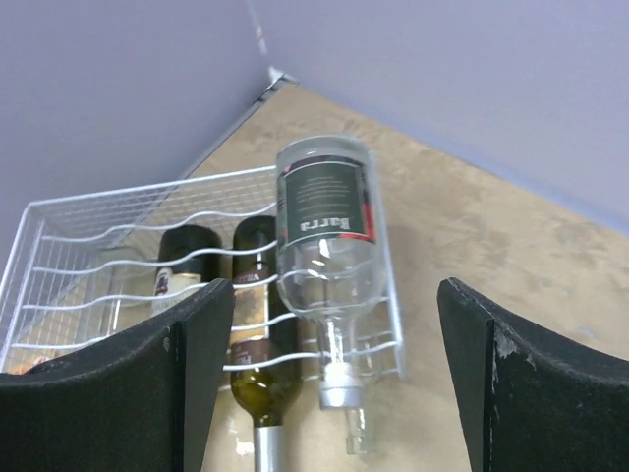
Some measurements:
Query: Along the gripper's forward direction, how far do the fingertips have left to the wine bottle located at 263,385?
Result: ~6.9 cm.
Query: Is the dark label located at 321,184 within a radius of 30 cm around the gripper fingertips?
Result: Yes.
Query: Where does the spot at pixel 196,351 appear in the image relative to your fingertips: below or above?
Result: Below.
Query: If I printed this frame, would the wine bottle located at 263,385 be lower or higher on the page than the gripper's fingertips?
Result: Lower.
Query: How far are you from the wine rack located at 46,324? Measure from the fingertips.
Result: ~44.6 cm.
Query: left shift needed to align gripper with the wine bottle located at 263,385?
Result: Yes.
